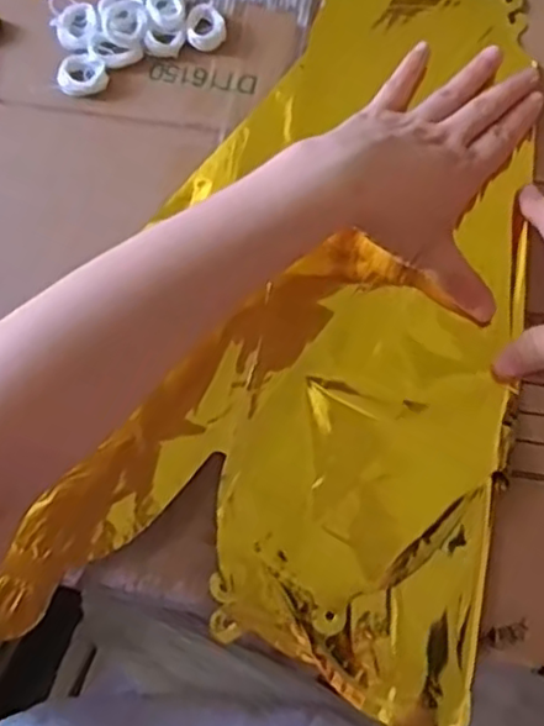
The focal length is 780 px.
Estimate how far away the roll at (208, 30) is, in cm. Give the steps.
Edge pixels: (206, 2), (206, 53)
Actual size ≈ 2.9 cm
Size in pixels = 53 − 2 = 51 px
Distance from the camera = focal length × actual size / size in pixels = 780 × 2.9 / 51 = 44.4 cm
